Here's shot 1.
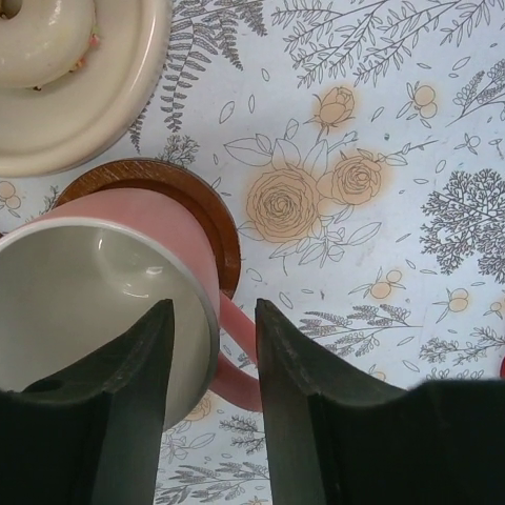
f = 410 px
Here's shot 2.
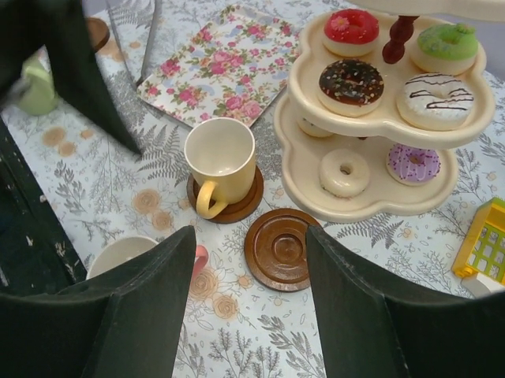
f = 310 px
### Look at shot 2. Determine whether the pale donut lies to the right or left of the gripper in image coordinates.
right

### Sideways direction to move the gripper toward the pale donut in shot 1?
left

